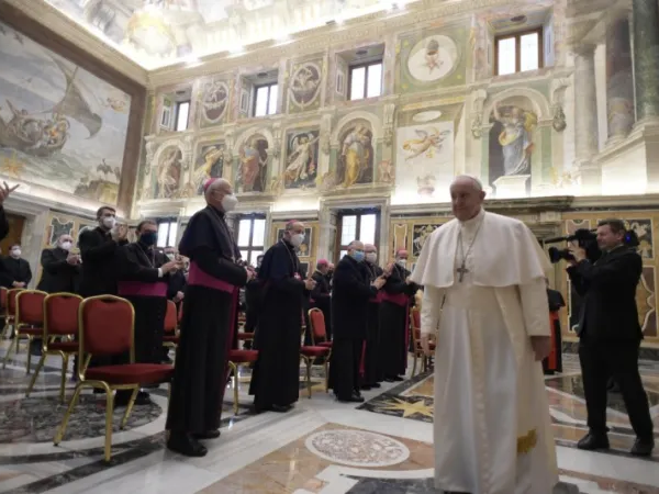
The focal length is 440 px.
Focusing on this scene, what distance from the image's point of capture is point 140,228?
4.41 metres

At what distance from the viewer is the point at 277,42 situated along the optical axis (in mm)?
14341

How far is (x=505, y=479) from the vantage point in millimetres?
2056

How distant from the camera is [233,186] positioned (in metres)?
14.1

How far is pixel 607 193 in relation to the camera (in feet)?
32.1

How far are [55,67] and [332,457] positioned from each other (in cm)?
1535

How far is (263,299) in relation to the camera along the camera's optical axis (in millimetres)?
4117

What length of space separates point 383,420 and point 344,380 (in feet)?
2.67

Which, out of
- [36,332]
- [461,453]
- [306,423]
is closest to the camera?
[461,453]

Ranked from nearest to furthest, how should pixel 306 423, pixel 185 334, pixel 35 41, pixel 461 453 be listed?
pixel 461 453, pixel 185 334, pixel 306 423, pixel 35 41

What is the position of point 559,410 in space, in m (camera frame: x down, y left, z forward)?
(1.70, -2.40, 4.58)

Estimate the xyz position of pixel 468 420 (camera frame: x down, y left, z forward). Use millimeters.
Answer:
(887, -707, 2233)

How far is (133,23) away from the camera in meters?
15.5

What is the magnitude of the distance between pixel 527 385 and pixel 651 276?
8981 millimetres

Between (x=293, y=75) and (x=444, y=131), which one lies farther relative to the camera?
(x=293, y=75)

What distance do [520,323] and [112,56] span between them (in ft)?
55.5

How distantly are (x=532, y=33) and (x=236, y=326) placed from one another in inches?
484

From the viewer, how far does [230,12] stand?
1510 cm

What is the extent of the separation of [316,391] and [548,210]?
7574 millimetres

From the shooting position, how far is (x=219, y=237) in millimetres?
2956

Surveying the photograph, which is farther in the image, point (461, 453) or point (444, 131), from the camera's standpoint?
point (444, 131)

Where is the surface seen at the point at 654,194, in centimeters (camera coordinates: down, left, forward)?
(-109, -679, 920)

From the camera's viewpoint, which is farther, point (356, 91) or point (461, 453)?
point (356, 91)
